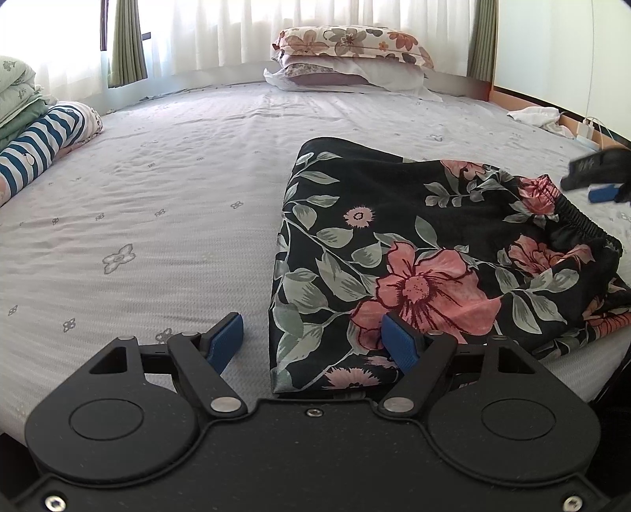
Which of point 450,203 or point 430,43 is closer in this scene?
point 450,203

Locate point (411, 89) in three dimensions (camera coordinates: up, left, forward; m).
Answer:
(0.732, -0.441, 1.164)

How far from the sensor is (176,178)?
13.46 inches

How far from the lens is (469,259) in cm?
19.5

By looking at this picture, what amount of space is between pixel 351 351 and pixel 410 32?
75.35 inches

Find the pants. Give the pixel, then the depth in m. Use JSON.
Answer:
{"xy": [434, 252], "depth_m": 0.204}

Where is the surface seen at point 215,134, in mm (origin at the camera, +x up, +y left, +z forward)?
(216, 190, 512)

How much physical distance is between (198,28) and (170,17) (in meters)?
0.20

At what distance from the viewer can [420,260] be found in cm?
19.7

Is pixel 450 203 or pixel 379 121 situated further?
pixel 379 121

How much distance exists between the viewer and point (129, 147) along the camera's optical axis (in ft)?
1.67

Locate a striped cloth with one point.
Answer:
(40, 145)

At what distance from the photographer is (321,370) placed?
0.13 m

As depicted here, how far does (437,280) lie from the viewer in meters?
0.18

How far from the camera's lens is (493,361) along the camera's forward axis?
73 mm

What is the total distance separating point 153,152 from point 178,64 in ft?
4.45

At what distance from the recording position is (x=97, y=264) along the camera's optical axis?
203mm

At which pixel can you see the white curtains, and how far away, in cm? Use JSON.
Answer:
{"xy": [236, 31], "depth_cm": 128.1}

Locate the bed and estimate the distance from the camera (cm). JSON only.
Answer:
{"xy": [157, 189], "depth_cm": 32.0}

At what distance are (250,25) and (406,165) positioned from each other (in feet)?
5.25

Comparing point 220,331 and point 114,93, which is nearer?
point 220,331
